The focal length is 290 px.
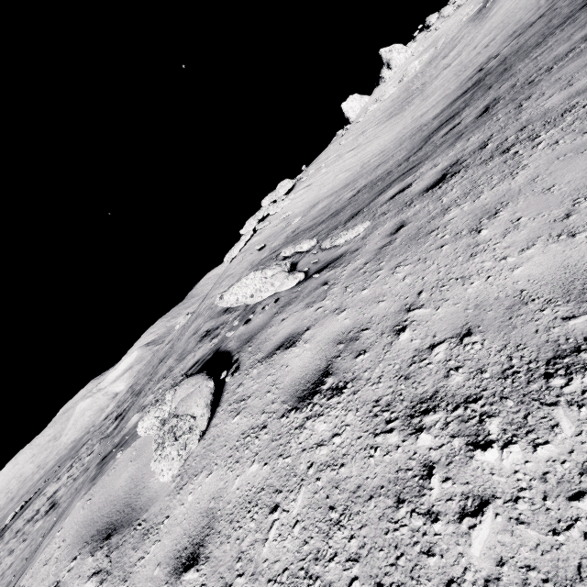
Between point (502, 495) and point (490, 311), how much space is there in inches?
44.7

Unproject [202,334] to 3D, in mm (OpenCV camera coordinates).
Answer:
(-2560, 1145, 8234)

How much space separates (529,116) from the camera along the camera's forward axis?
442cm

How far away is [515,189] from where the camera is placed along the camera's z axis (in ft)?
9.78

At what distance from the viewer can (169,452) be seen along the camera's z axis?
2.77 meters

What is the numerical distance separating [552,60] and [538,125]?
171 inches

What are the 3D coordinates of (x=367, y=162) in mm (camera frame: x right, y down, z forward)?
(3856, -6826, 15328)

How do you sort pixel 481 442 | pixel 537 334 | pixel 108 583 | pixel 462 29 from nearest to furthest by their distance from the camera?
pixel 481 442 → pixel 537 334 → pixel 108 583 → pixel 462 29

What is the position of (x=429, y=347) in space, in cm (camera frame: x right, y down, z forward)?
(95, 37, 204)

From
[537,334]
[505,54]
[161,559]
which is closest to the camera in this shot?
[537,334]

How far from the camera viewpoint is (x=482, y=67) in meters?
13.3

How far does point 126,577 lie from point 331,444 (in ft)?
6.04

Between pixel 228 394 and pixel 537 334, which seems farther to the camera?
pixel 228 394

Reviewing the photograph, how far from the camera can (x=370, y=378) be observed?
2.16 m

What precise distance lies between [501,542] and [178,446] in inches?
103

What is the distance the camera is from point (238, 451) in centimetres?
246

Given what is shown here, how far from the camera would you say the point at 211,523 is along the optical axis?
2.04 m

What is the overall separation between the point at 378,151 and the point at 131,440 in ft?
54.2

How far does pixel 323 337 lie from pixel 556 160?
2905 millimetres

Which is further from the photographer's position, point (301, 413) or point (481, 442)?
point (301, 413)

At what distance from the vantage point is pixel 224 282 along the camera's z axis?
1520 centimetres

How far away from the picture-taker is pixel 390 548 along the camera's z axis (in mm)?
1285

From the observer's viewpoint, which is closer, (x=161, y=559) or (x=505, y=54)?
(x=161, y=559)
